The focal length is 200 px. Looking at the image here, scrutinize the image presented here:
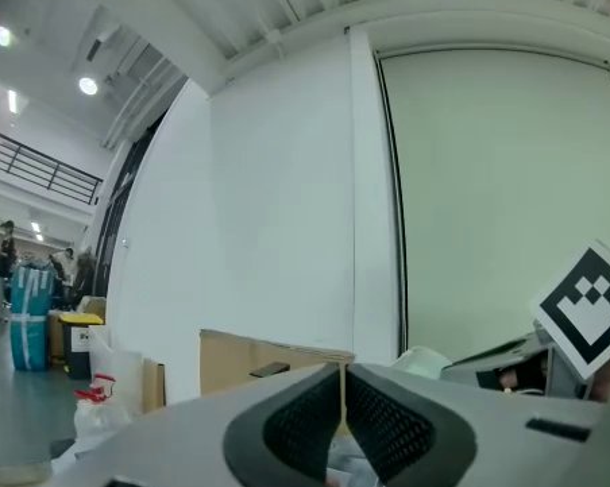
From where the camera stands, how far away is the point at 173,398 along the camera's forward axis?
30.93 inches

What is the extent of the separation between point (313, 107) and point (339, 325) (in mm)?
903

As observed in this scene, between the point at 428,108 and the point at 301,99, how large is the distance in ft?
2.009

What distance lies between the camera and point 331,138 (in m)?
0.726

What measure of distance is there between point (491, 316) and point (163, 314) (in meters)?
1.443

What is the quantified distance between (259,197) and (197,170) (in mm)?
657

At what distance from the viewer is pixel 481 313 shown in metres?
0.474

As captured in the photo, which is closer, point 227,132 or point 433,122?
point 433,122

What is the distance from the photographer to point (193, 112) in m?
1.698

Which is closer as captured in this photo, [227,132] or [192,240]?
[192,240]

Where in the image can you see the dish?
(423,360)

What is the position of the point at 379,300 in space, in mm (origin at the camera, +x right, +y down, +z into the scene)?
(176, 134, 445)

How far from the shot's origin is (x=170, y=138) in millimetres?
1806

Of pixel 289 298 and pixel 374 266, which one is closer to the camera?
pixel 374 266

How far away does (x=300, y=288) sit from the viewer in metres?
0.586

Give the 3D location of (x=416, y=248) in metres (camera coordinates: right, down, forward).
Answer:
(0.385, 0.013, 0.640)

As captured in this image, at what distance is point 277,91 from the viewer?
1057mm

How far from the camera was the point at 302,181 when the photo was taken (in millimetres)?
715
